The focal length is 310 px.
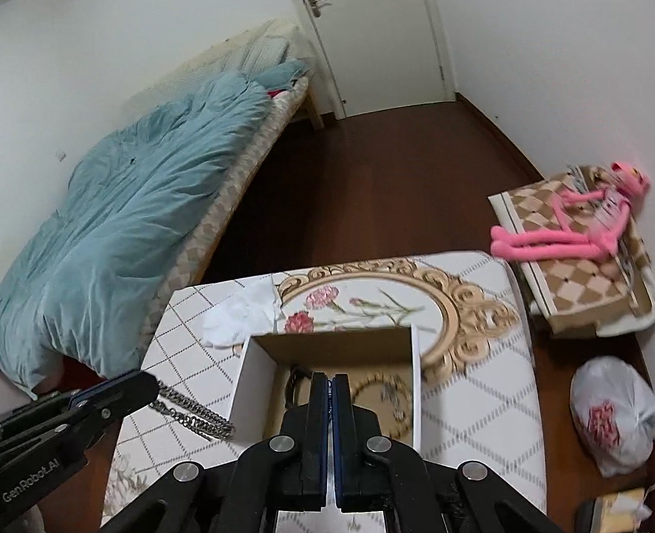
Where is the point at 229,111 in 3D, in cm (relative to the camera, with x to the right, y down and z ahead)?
(-35.6, -57.8, 99.6)

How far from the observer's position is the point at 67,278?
41.7 cm

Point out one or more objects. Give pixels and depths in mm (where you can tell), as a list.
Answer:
- teal duvet (130, 223): 522 mm
- pink plush toy (581, 233): 594 mm
- black strap (291, 389): 323 mm
- beaded bracelet (381, 375)
- chain (195, 416)
- plastic bag (616, 419)

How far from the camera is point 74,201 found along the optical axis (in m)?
1.211

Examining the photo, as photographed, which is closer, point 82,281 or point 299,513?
point 299,513

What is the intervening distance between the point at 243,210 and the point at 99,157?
1.051 metres

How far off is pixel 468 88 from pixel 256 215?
5.203 ft

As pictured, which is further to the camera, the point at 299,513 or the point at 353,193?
the point at 353,193

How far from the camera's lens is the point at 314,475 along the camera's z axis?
2.58 inches

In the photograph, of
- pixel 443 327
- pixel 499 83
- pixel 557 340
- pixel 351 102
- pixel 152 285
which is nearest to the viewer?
pixel 443 327

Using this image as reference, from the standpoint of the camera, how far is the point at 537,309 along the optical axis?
55.6 cm

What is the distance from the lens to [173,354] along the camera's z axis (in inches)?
16.81

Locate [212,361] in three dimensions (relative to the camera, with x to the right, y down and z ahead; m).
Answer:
(-0.161, 0.129, 0.394)

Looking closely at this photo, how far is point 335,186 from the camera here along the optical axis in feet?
4.855

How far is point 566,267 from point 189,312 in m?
0.793

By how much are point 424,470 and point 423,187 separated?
1.349m

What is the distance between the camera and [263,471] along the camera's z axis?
0.202 ft

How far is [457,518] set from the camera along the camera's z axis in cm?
5.0
